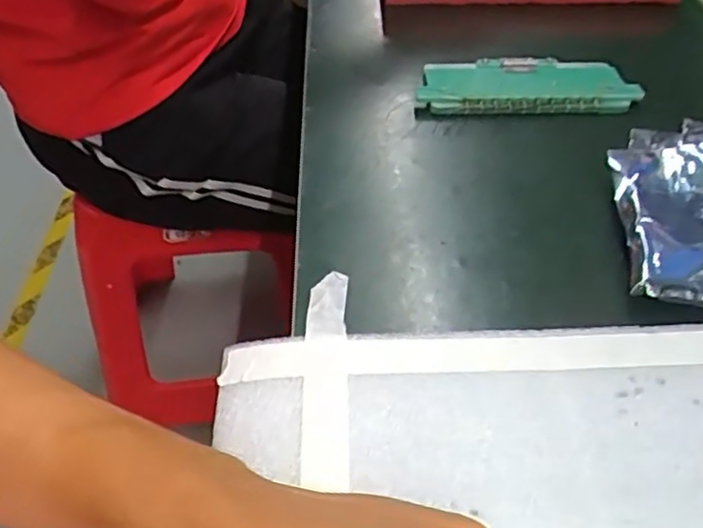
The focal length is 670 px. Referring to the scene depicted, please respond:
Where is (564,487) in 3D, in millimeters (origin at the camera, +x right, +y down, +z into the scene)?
(85, 89, 268)

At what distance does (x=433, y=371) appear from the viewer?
1.014 feet

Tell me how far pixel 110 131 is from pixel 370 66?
0.31 m

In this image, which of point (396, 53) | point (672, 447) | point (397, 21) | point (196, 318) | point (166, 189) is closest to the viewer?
point (672, 447)

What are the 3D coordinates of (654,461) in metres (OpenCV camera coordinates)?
(0.125, 0.081, 0.276)

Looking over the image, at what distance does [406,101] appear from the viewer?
0.49m

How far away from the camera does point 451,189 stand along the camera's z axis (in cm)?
42.4

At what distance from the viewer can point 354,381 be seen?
0.994 feet

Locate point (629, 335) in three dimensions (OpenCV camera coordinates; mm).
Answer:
(134, 34, 325)

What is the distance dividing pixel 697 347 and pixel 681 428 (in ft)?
0.17

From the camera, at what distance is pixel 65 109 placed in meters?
0.69

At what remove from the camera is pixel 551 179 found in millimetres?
429

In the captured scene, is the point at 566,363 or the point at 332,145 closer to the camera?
the point at 566,363

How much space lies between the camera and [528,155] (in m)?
0.45

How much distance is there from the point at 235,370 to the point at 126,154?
0.48 meters

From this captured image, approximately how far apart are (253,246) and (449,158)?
0.46 meters

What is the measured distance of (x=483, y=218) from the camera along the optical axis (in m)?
0.40

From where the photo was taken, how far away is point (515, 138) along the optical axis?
1.541 feet

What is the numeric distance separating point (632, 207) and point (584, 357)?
4.23 inches

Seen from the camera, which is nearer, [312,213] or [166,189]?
[312,213]

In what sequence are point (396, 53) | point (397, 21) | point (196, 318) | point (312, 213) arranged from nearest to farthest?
point (312, 213)
point (396, 53)
point (397, 21)
point (196, 318)

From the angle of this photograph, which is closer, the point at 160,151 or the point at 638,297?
the point at 638,297

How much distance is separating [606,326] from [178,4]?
1.772ft
